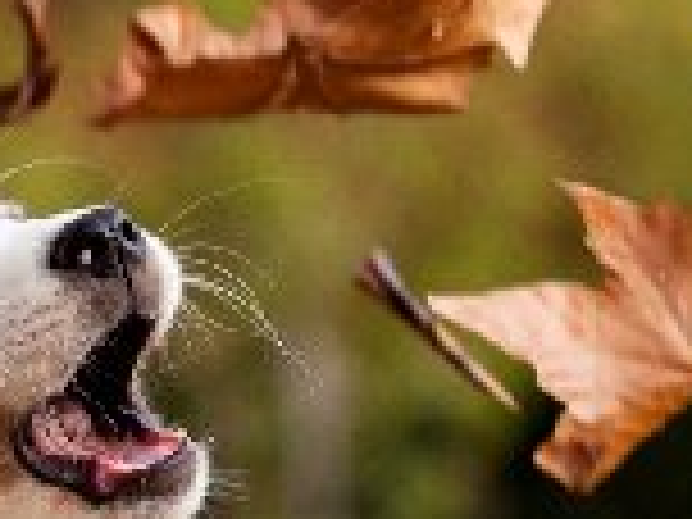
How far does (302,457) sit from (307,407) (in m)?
0.63

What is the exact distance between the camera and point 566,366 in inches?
139

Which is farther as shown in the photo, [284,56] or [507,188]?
[507,188]

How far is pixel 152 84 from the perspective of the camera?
3.83 meters

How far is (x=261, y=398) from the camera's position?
968 inches

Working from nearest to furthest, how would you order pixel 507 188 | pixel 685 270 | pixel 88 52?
pixel 685 270 < pixel 88 52 < pixel 507 188

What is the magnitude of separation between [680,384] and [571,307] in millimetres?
150

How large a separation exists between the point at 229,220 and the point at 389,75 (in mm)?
18038

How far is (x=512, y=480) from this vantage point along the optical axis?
98.8 feet

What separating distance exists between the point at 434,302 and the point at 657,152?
20.0m

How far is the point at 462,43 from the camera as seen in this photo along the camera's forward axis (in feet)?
12.3

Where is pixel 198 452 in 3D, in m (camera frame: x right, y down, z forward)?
(-0.18, 0.23, 3.78)

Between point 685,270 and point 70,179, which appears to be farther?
point 70,179

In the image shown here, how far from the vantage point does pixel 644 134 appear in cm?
2320

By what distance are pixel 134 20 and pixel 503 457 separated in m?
25.5

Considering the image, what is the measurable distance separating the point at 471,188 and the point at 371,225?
0.80 metres

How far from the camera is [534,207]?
23.0 meters

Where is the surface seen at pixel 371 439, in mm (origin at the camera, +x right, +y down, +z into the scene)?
(209, 1520, 26808)

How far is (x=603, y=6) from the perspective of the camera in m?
22.3

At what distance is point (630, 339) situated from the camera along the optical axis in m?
3.59

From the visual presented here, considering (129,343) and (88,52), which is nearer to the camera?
(129,343)

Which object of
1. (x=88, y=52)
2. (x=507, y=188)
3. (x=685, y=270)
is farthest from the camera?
(x=507, y=188)

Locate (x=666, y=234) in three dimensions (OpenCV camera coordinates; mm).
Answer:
(362, -29, 3596)
